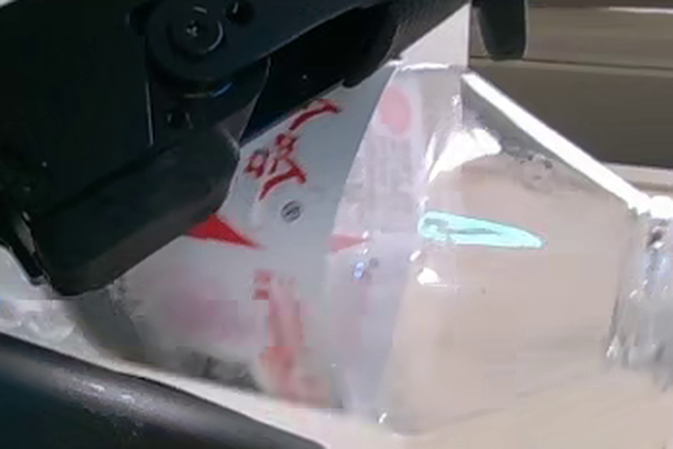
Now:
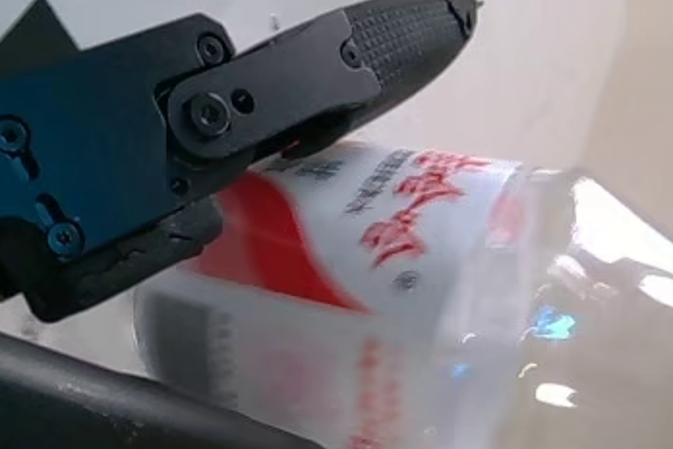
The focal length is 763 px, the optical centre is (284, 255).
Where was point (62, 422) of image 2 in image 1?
on the gripper
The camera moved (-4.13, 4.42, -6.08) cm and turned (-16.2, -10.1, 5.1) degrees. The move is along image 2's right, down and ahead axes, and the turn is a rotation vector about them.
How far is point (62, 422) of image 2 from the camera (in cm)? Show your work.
Same point in image 1: it moves with the camera, so can't triangulate
Depth by eye ≈ 6.2 cm
